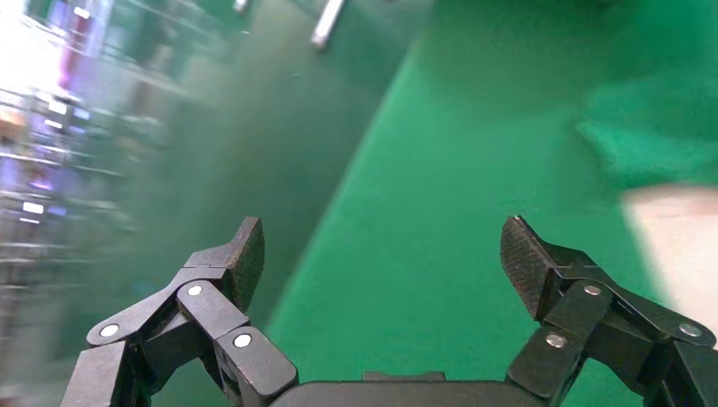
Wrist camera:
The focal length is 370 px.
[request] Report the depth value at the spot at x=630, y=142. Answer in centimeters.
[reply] Depth: 21.6 cm.
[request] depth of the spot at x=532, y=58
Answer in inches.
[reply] 10.3 in from the camera.
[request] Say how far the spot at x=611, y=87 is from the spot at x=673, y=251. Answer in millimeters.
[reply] Somewhere around 103 mm.
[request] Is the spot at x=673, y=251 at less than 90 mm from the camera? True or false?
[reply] False.
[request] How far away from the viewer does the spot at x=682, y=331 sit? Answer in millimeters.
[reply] The camera is 89 mm from the spot at x=682, y=331.
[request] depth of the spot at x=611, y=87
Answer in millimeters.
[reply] Somewhere near 226 mm.
